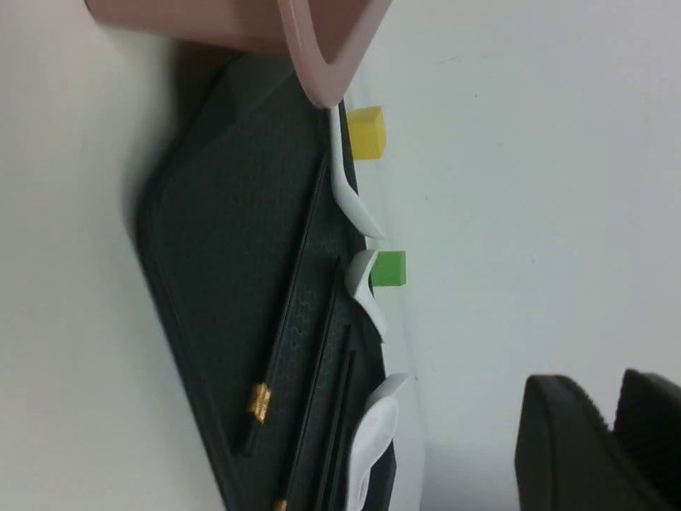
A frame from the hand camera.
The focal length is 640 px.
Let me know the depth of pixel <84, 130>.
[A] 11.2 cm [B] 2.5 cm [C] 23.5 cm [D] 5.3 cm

C

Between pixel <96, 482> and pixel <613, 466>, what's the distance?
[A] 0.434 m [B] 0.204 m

B

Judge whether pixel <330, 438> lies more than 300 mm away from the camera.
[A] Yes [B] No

A

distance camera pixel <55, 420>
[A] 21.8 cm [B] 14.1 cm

A

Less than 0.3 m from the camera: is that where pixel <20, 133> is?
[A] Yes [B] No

A

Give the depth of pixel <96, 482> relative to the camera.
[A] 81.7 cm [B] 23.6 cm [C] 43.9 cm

B

